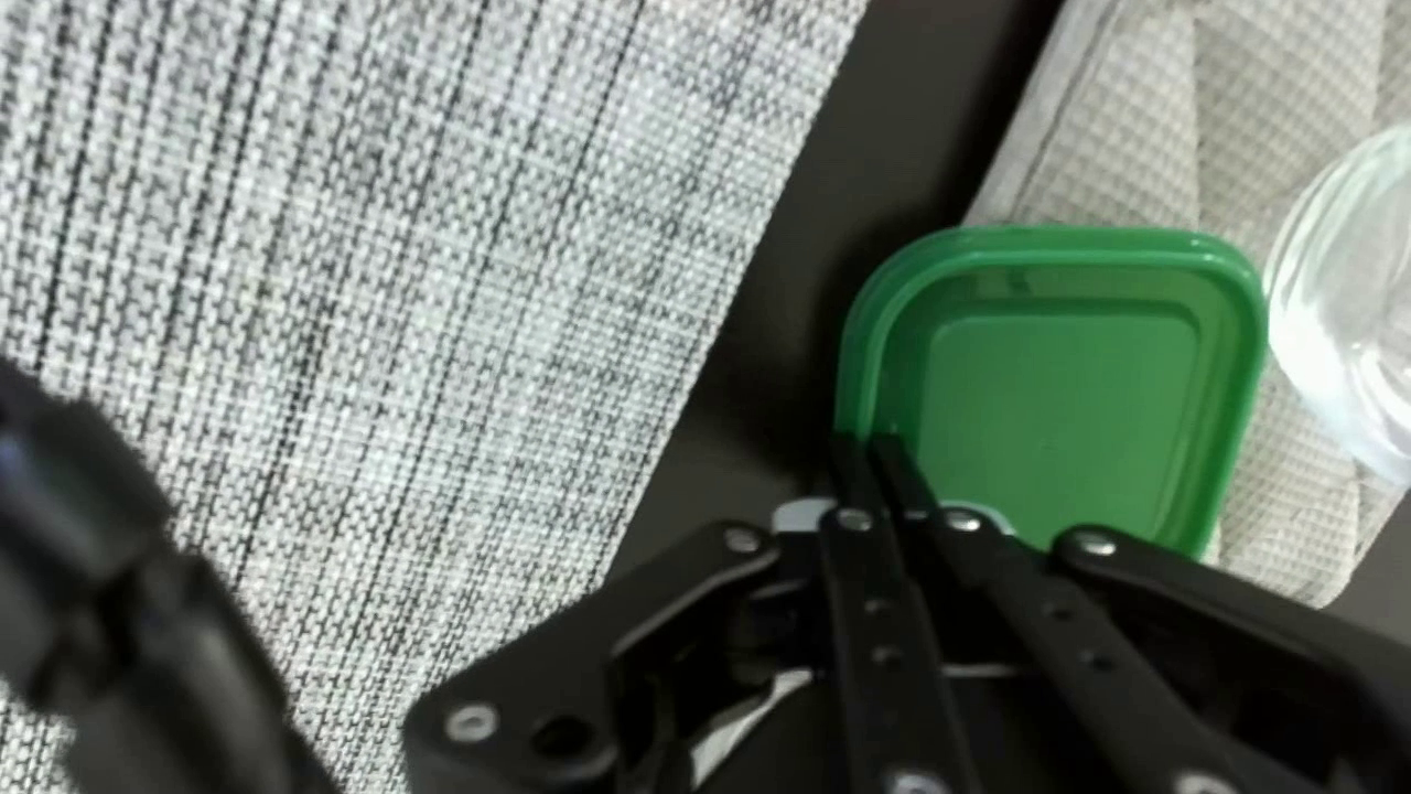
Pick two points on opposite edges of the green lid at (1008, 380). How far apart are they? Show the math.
Real size ≈ 8.7 cm
Edge pixels: (838, 368), (1254, 399)
Apparent size = √((1254 - 838)² + (399 - 368)²) = 417 px
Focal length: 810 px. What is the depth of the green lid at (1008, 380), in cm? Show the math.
Depth = focal length × real size / apparent size = 810 × 8.7 / 417 = 16.9 cm
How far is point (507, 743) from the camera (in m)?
0.083
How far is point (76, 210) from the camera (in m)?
0.111
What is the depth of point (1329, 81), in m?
0.171
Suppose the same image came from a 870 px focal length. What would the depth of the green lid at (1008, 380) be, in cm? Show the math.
Depth = focal length × real size / apparent size = 870 × 8.7 / 417 = 18.2 cm
